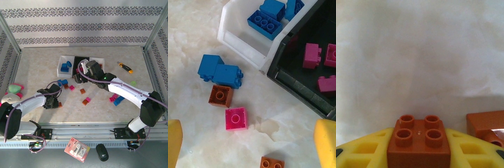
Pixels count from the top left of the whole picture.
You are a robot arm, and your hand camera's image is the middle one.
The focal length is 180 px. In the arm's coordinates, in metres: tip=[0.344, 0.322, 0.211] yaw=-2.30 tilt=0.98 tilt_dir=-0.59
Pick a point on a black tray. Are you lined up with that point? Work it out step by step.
Black tray: at (301, 86)
Going straight down, the gripper lands at: (275, 149)
Error right in the image ≈ 0.048 m
Error up in the image ≈ 0.077 m
Image right, in the arm's axes = (cos(yaw), sin(yaw)) = (cos(-2.30), sin(-2.30)) = (-0.666, -0.746)
Image up, in the arm's axes = (-sin(yaw), cos(yaw)) = (0.746, -0.666)
Move = error right × image right + error up × image up = 0.048 × (-0.666, -0.746) + 0.077 × (0.746, -0.666) = (0.025, -0.087) m
Target = tip + move = (0.344, 0.322) + (0.025, -0.087) = (0.369, 0.235) m
Distance to move = √(0.025² + (-0.087)²) = 0.091 m
Lined up (within 0.02 m)? 0.091 ≥ 0.02, so no
